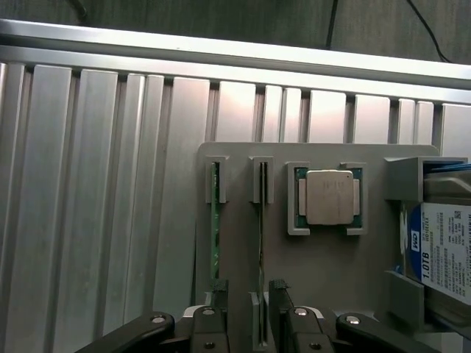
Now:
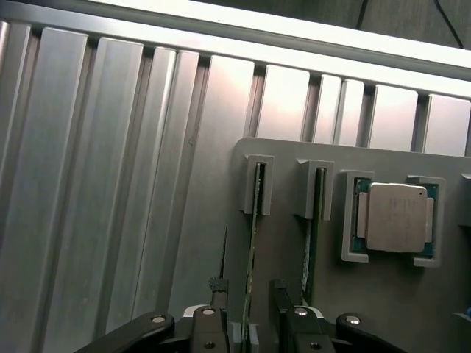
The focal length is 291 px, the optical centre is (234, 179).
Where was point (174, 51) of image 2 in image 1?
[143, 76]
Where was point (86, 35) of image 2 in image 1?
[70, 69]
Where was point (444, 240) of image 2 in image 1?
[374, 213]
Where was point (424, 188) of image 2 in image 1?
[350, 172]
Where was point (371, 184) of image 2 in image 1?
[307, 172]
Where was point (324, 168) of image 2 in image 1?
[265, 162]
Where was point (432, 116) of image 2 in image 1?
[359, 112]
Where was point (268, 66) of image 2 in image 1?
[221, 82]
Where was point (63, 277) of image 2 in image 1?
[67, 267]
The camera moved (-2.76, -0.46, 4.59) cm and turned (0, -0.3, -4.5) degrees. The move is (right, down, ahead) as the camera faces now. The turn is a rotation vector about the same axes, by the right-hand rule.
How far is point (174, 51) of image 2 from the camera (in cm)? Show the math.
Same point in image 1: (143, 76)
Lens distortion: small
With the camera's turn undone = (143, 76) rotated by (0, 0.3, 4.5) degrees = (153, 69)
Shift in x = 153 - 174 = -21 px
Pixels from centre = 153 - 234 = -81 px
Depth = (focal length * move right - pixels from centre * move ahead) / shift = (291 * (-2.76) - (-81) * 4.59) / (-21) = (-803.16 - (-371.79)) / (-21) = -431.37 / (-21) = 20.5 cm
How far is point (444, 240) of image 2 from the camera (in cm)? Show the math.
Same point in image 1: (374, 213)
Lens distortion: small
With the camera's turn undone = (374, 213) rotated by (0, 0.3, 4.5) degrees = (373, 224)
Shift in x = 373 - 444 = -71 px
Pixels from centre = 373 - 234 = 139 px
Depth = (focal length * move right - pixels from centre * move ahead) / shift = (291 * (-2.76) - 139 * 4.59) / (-71) = (-803.16 - 638.01) / (-71) = -1441.17 / (-71) = 20.3 cm
